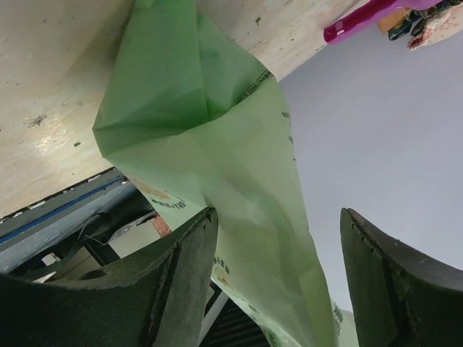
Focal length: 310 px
Which way to the purple scoop from the tool tip, left or right?
Answer:
right
Which way to the green bag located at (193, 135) from the tool tip, left or right?
Answer:
left
Would the gripper still be short of the purple scoop after advancing 40 centimetres in the direction it points?
Answer:
no
How far ahead of your fingertips is the green bag, counting only the way the gripper faces? (in centimeters) No need to be exact. Number only.
Answer:
2
